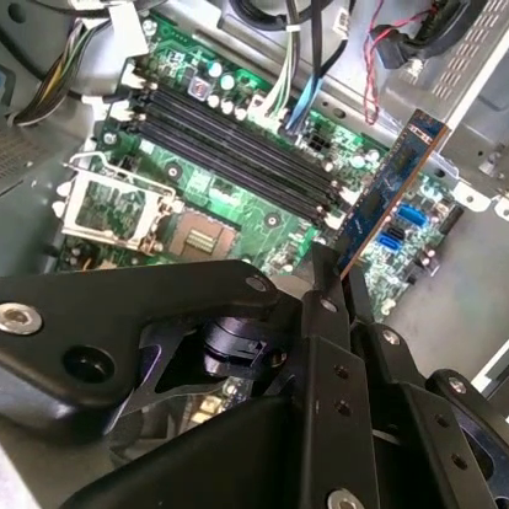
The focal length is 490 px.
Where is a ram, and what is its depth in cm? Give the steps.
Location: (392, 186)
Endpoints: (339, 251), (432, 118)
Size in pixels = √((432 − 339)² + (251 − 118)²) = 162 px
Actual size ≈ 4.7 cm
Depth = focal length × actual size ÷ size in pixels = 490 × 4.7 ÷ 162 = 14.2 cm
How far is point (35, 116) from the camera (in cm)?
29.4
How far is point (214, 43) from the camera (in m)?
0.300
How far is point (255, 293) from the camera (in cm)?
10.9
